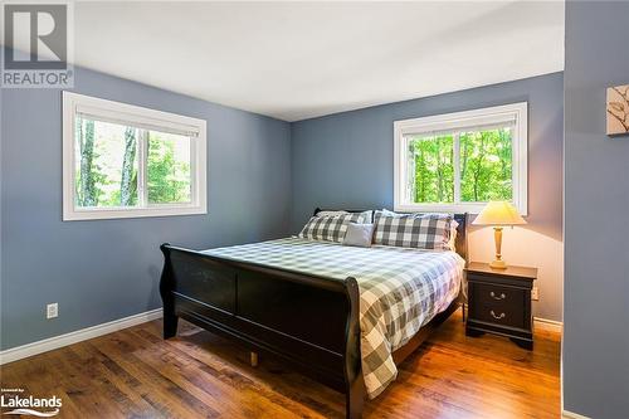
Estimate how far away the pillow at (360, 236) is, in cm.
343.6
